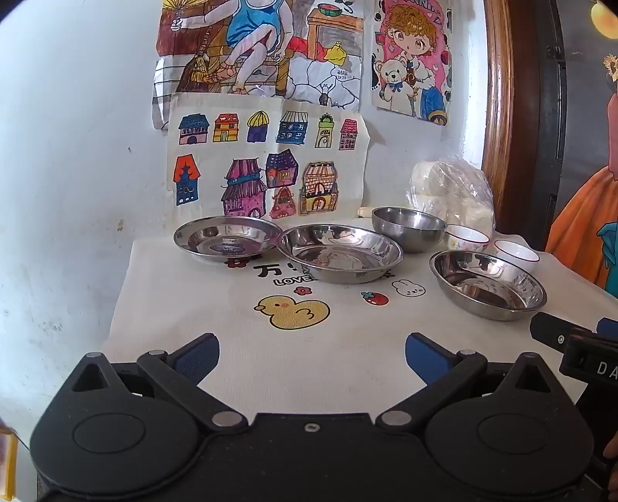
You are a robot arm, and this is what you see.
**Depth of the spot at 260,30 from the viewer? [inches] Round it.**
14 in.

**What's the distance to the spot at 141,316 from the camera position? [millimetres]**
244 mm.

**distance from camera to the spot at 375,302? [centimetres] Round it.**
30 cm.

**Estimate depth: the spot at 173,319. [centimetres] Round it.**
25 cm.

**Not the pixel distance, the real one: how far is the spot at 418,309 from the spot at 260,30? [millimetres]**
482 mm.

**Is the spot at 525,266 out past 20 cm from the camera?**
Yep.

